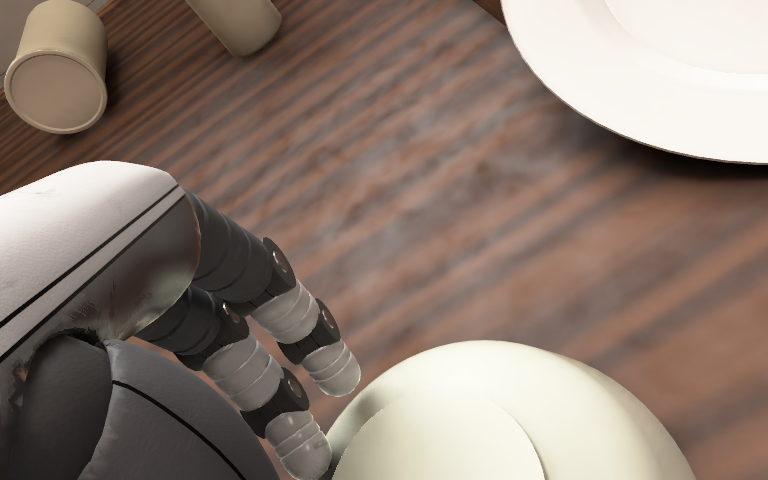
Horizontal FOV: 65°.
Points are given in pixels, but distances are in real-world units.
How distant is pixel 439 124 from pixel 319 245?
0.379ft

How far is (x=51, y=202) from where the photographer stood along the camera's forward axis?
0.384ft

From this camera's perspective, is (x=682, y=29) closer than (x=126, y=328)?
No

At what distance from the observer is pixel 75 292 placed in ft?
0.340

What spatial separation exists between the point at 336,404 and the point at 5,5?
0.910 m

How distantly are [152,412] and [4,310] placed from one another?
0.087 ft

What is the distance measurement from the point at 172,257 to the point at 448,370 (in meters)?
0.140

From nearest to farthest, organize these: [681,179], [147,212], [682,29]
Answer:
[147,212], [681,179], [682,29]

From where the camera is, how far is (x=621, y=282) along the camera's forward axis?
28.4 cm

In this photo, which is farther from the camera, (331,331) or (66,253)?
(331,331)

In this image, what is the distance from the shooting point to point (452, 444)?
0.719 feet

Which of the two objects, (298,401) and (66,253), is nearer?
(66,253)

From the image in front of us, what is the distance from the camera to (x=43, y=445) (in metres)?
0.086

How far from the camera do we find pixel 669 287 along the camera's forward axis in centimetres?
27.1

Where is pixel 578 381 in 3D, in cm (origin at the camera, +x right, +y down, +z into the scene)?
(7.3, 5.3, 22.9)

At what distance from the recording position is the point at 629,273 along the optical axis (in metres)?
0.284

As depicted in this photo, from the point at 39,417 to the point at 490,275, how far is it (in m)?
0.258

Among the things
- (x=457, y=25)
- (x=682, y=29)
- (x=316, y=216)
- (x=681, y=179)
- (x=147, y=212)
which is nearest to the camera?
(x=147, y=212)

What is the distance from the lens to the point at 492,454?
0.688ft

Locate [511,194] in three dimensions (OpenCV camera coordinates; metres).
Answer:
(0.073, -0.026, 0.347)

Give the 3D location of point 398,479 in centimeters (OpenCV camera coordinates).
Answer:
(0.5, 8.7, 22.2)

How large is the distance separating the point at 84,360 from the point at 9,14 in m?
1.037

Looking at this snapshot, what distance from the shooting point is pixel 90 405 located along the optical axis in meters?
0.093
